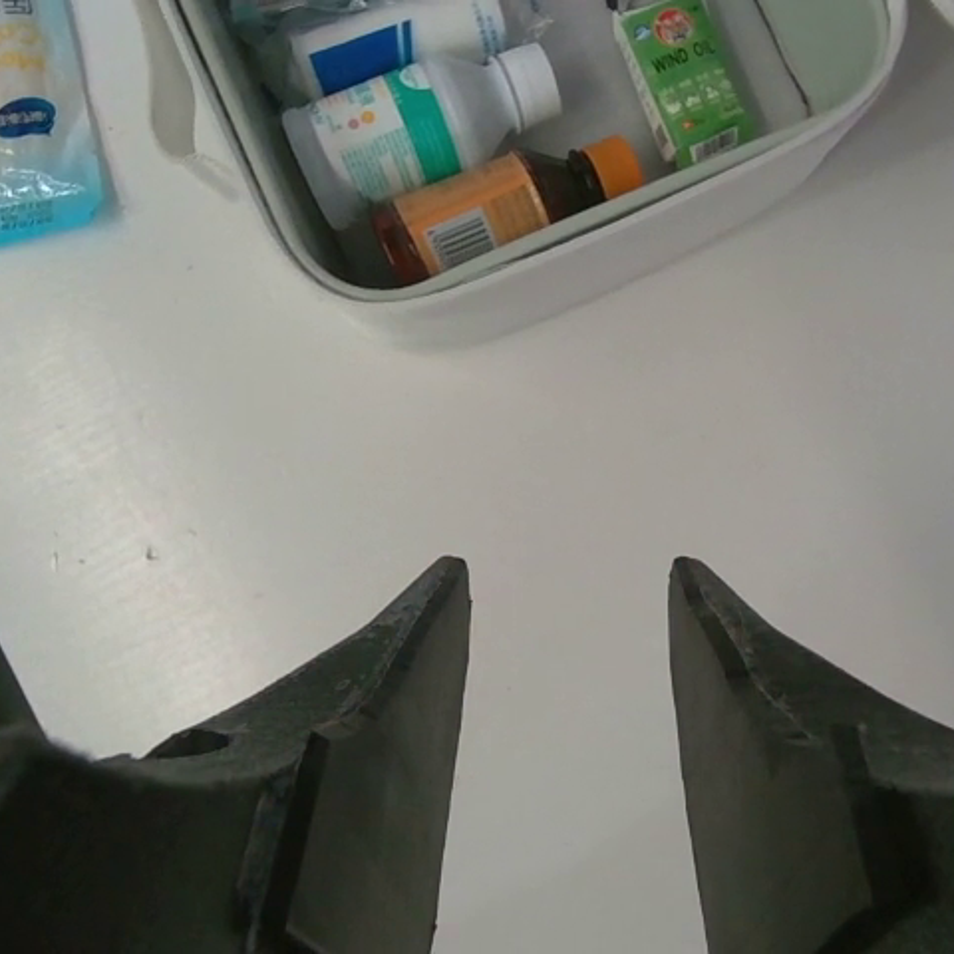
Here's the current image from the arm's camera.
A gripper closing on the white bottle @ x=414, y=128 needs an opening of about 4.0 cm.
Physically, the white bottle @ x=414, y=128 is about 9.9 cm in length.
Relative to the camera, the orange-labelled brown bottle @ x=503, y=199 sits at a depth of 30.4 cm.
The distance from the lid @ x=525, y=68 to the orange-labelled brown bottle @ x=503, y=199 is 5.6 cm.
